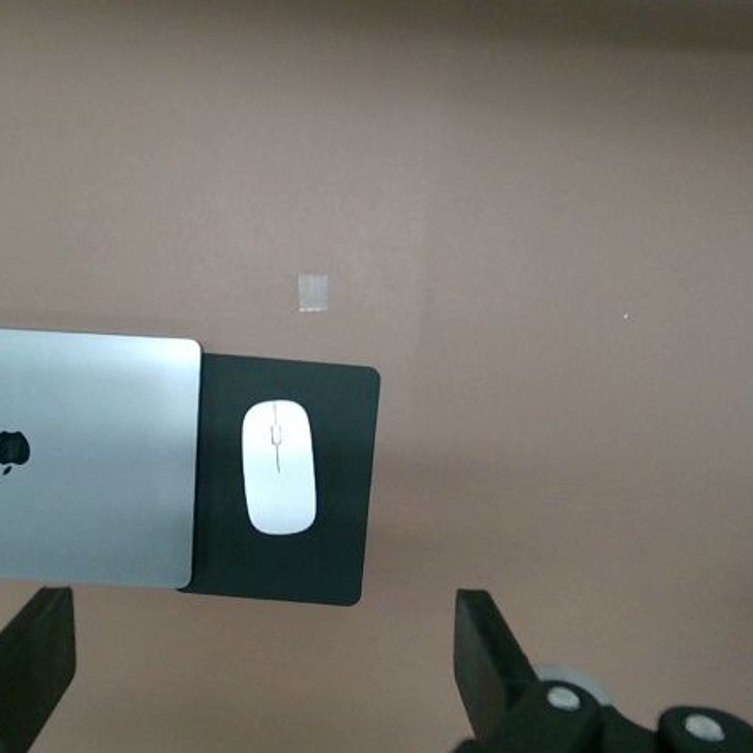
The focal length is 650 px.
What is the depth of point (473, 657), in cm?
13.3
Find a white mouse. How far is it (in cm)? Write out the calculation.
Location: (277, 437)
Opposite edges: (272, 400), (283, 533)
Size in pixels = √((283 − 272)² + (533 − 400)²) = 133 px
Physical size ≈ 11.0 cm
Depth = focal length × physical size / size in pixels = 650 × 11.0 / 133 = 53.8 cm
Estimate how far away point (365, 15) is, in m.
0.529
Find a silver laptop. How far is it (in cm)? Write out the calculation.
Location: (14, 453)
Opposite edges: (8, 575), (21, 330)
Size in pixels = √((21 − 8)² + (575 − 330)²) = 245 px
Physical size ≈ 20.7 cm
Depth = focal length × physical size / size in pixels = 650 × 20.7 / 245 = 54.9 cm
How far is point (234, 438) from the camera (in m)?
0.546
